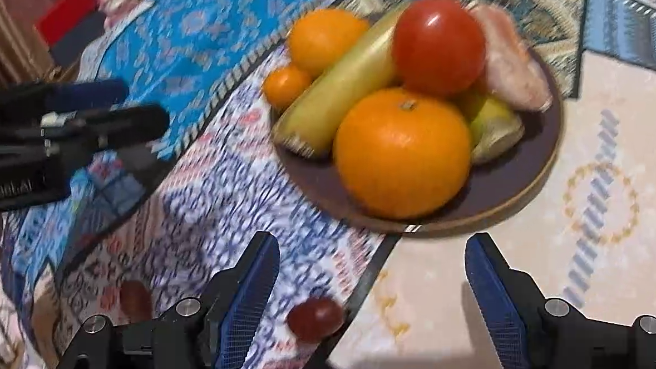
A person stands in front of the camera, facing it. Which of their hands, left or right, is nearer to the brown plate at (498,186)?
left
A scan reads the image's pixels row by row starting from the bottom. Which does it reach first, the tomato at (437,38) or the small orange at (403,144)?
the small orange
